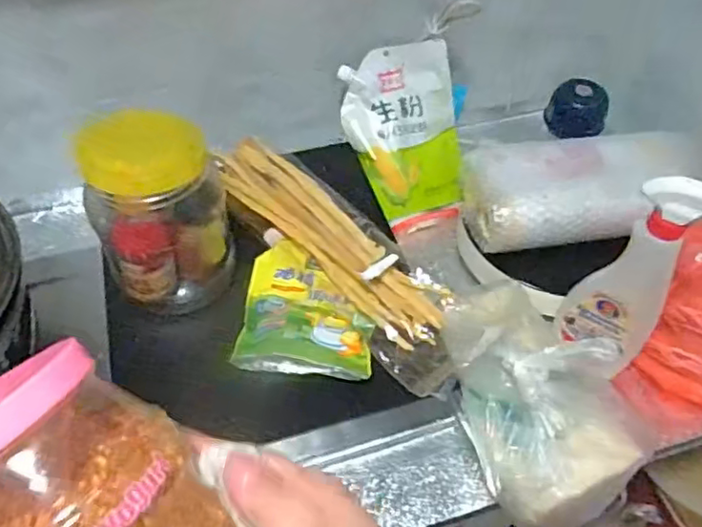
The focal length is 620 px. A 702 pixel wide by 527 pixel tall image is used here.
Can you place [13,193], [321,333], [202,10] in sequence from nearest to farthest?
[321,333]
[202,10]
[13,193]

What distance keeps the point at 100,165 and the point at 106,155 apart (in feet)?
0.04

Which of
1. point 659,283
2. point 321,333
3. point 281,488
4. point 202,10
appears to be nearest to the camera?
point 281,488

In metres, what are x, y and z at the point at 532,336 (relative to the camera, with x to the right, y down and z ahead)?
(0.206, 0.083, 0.701)

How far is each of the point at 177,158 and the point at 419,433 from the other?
1.263 feet

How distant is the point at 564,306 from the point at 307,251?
304mm

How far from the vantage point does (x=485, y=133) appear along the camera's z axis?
3.332ft

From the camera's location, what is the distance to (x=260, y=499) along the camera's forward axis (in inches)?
10.93

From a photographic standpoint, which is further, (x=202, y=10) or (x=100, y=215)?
(x=202, y=10)

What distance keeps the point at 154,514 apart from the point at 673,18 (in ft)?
2.63

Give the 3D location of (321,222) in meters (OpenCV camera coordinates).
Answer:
(-0.035, -0.049, 0.743)

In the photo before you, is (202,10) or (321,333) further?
(202,10)

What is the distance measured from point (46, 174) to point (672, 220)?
79.5 cm

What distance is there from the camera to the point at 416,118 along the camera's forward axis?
0.84 meters

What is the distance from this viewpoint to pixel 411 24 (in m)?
0.78

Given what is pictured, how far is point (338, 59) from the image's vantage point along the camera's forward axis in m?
0.81

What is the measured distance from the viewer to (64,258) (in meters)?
0.86

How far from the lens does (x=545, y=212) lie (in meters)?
0.72

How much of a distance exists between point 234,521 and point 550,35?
2.709ft

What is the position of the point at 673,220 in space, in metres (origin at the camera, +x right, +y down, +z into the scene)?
(0.282, -0.038, 0.540)

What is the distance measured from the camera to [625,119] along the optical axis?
0.87 metres

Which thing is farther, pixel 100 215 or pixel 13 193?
pixel 13 193

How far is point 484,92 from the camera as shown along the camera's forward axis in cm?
98.5
